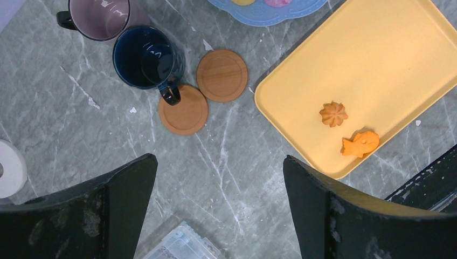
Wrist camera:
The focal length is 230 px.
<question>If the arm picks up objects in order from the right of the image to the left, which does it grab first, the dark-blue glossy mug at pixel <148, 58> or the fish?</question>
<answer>the fish</answer>
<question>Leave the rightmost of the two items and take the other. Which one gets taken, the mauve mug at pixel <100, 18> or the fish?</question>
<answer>the mauve mug</answer>
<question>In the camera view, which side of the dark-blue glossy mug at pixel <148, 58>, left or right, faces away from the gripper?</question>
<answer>left</answer>
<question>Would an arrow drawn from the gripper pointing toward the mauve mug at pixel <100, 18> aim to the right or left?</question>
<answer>left</answer>
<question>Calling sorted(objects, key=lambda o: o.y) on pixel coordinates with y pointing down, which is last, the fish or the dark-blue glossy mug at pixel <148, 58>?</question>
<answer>the fish</answer>
